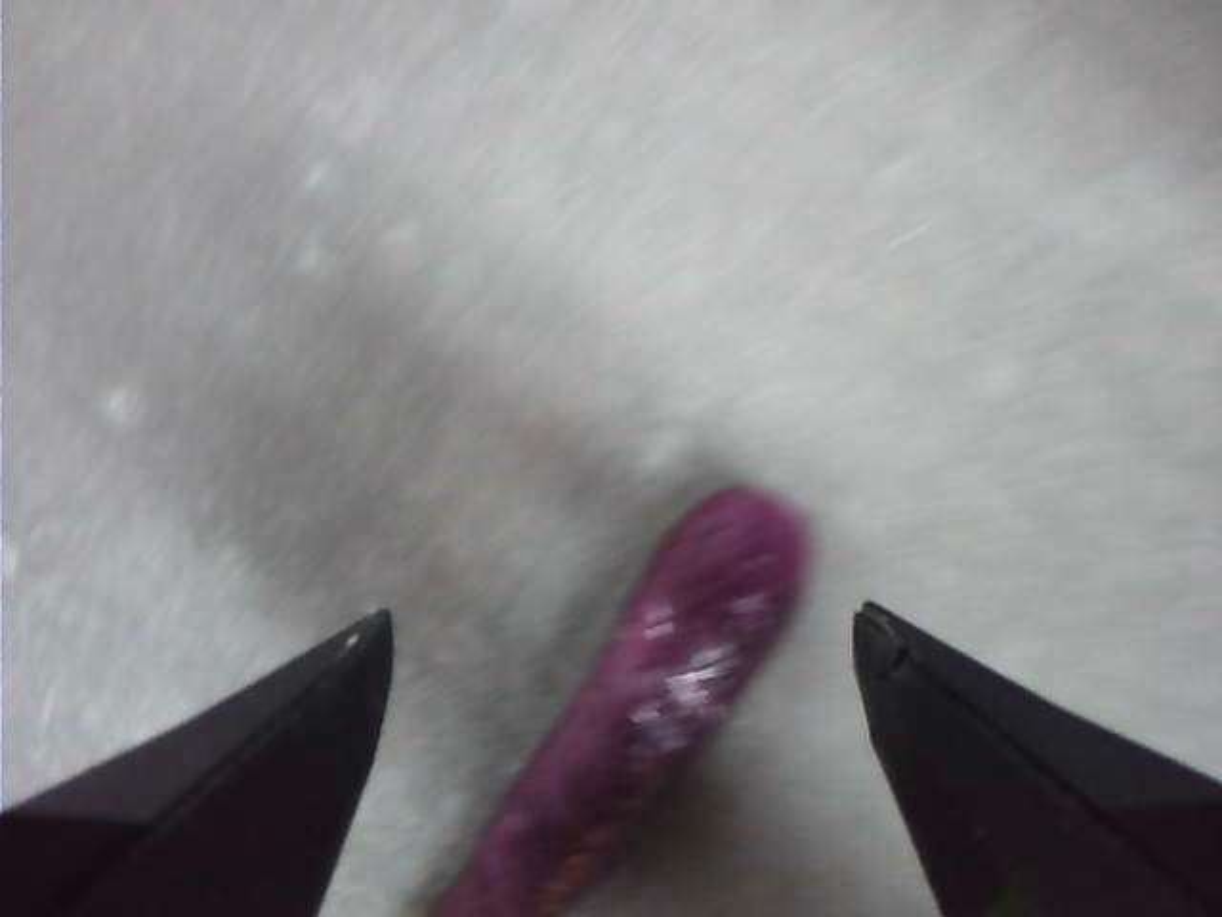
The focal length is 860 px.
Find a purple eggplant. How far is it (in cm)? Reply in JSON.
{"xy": [707, 612], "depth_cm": 21.5}
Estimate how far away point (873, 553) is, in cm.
24.3
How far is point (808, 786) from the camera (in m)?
0.23
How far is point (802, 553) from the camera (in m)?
0.23
